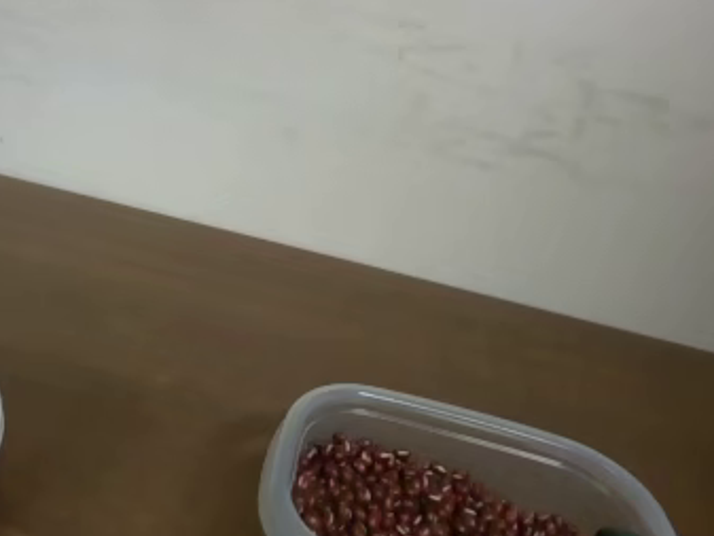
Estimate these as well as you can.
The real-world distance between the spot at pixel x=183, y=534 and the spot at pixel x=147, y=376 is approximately 0.124 m.
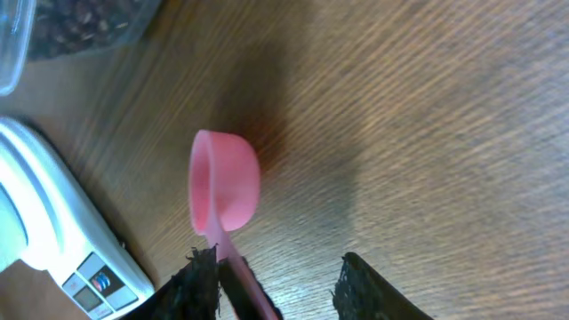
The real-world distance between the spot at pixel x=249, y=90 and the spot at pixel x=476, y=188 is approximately 0.098 m.
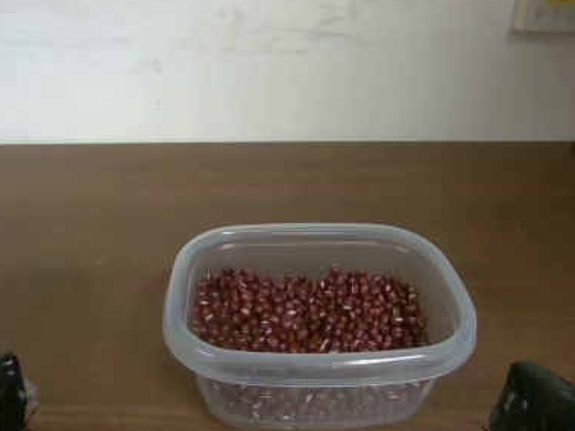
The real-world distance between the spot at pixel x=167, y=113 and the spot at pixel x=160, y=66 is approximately 0.058 m.
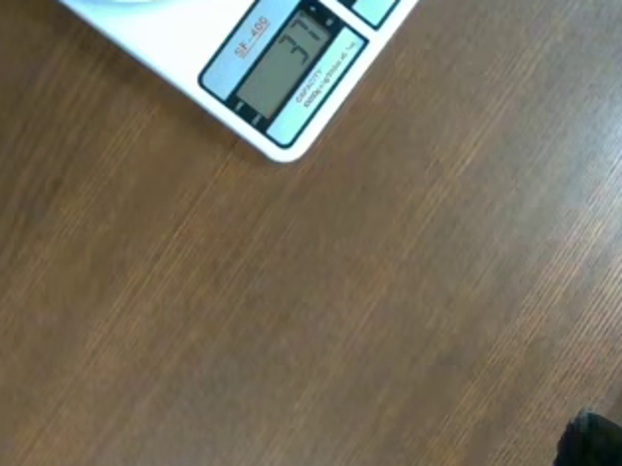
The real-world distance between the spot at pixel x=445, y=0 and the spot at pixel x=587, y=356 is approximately 0.195 m.
